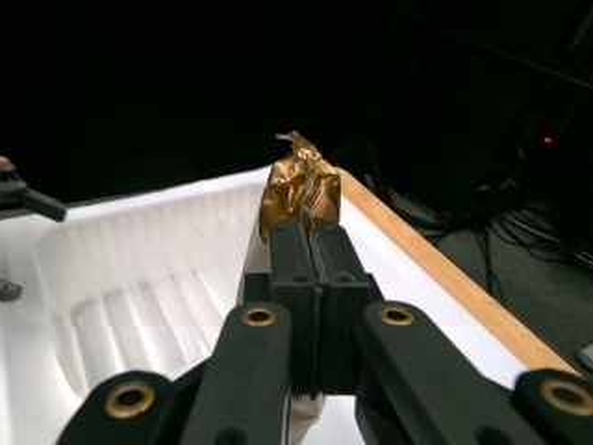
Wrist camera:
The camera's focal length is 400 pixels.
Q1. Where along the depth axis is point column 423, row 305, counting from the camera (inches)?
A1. 17.7in.

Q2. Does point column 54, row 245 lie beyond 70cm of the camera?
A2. Nope.

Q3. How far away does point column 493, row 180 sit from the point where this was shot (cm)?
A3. 162.6cm.

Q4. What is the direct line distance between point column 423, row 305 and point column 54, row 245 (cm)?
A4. 37.2cm.

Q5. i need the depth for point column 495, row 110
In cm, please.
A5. 139.9cm.

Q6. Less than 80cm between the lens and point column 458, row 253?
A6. Nope.

